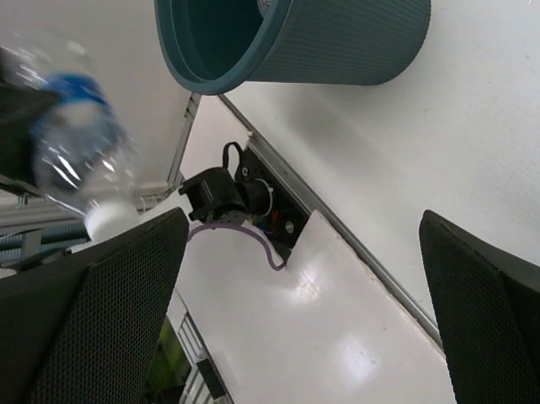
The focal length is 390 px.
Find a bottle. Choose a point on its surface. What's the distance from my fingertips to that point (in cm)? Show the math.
Where the fingertips would meet: at (303, 214), depth ≈ 14.9 cm
Bottle: at (85, 155), depth ≈ 30.2 cm
Ahead = object depth - fingertip depth = 30.2 - 14.9 = 15.3 cm
Right of the fingertips ≈ -17.6 cm
Down from the fingertips ≈ -2.9 cm
Total distance = sqrt(ahead^2 + right^2 + down^2) = sqrt(15.3^2 + (-17.6)^2 + (-2.9)^2) = 23.5 cm
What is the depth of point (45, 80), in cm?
29.3
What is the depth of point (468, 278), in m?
0.100
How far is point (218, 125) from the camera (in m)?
0.798
